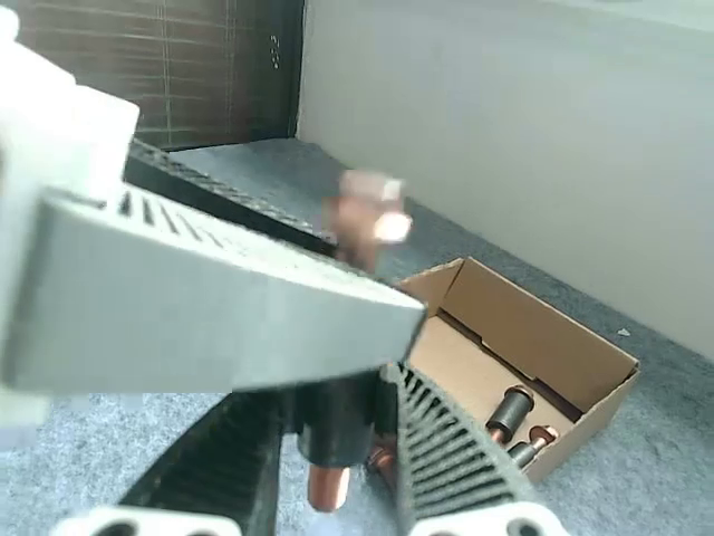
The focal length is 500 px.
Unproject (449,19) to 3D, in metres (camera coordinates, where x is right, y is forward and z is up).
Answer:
(0.083, 0.533, 0.262)

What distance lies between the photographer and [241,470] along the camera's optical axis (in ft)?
0.279

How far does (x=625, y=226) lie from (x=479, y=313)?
170 millimetres

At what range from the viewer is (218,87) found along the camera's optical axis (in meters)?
0.692

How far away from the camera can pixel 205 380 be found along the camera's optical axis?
2.54 inches

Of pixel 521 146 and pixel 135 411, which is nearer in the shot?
pixel 135 411

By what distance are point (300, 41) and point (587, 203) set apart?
477 mm

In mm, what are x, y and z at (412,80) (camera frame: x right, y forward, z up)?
(49, 590, 219)

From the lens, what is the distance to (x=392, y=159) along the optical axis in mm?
647

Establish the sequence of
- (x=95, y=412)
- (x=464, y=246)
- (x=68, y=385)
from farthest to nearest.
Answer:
(x=464, y=246), (x=95, y=412), (x=68, y=385)

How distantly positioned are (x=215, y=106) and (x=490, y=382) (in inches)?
21.55

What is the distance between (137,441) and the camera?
0.928 feet

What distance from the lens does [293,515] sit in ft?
0.850

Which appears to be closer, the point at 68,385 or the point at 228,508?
the point at 68,385

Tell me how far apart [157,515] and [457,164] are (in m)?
0.540

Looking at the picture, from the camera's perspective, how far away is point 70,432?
0.282 metres

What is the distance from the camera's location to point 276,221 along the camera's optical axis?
11.4cm

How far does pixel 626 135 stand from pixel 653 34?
0.263ft

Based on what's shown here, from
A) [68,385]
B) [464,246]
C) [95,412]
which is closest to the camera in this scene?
[68,385]

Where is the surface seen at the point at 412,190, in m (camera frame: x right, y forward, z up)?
(0.053, 0.634, 0.098)

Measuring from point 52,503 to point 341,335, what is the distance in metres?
0.243

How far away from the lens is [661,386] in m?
0.391

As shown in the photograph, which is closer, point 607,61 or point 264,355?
point 264,355
